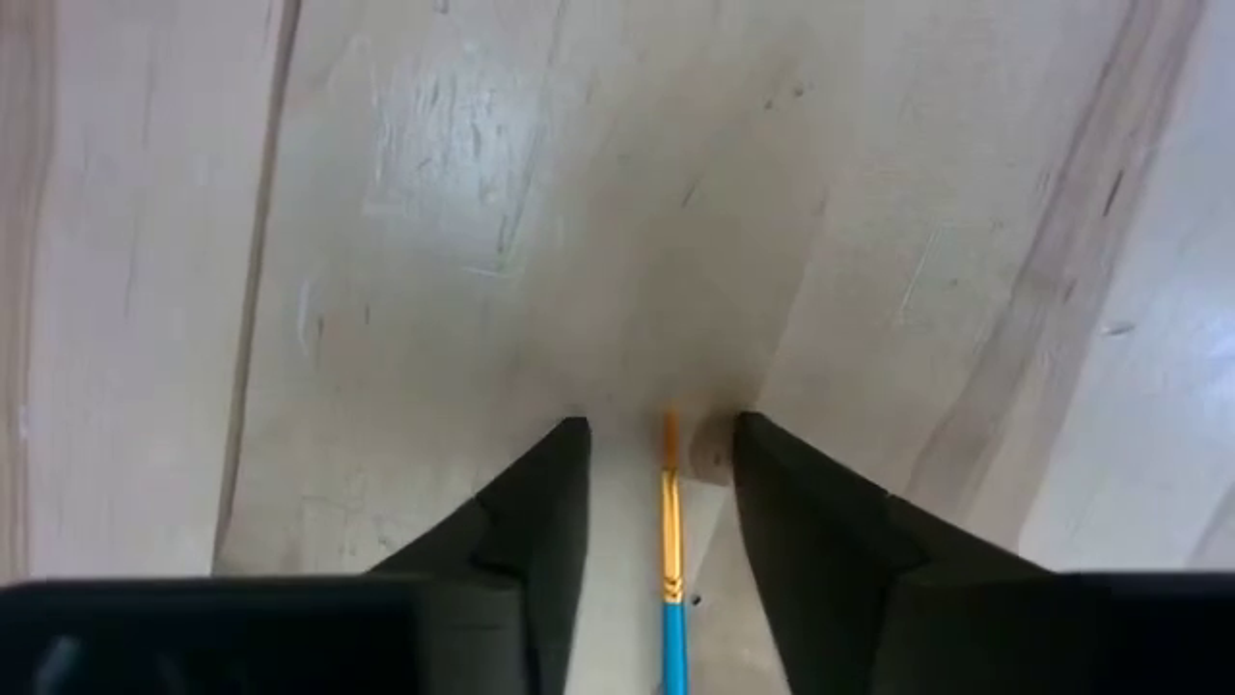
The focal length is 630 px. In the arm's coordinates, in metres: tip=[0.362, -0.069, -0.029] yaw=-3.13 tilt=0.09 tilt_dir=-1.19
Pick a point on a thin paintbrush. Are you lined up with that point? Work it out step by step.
Thin paintbrush: pixel (670, 582)
Spot straight below the gripper: (675, 452)
Offset right in the image ≈ -0.002 m
Offset up in the image ≈ -0.009 m
Image right, in the arm's axes = (cos(yaw), sin(yaw)) = (cos(-3.13), sin(-3.13)) = (-1.000, -0.012)
Image up, in the arm's axes = (-sin(yaw), cos(yaw)) = (0.012, -1.000)
Move = offset right × image right + offset up × image up = -0.002 × (-1.000, -0.012) + (-0.009) × (0.012, -1.000) = (0.002, 0.009) m
Target = tip + move = (0.362, -0.069) + (0.002, 0.009) = (0.364, -0.060) m
Distance to move = √(0.002² + 0.009²) = 0.009 m
Lined up (within 0.02 m)? 0.009 < 0.02, so yes
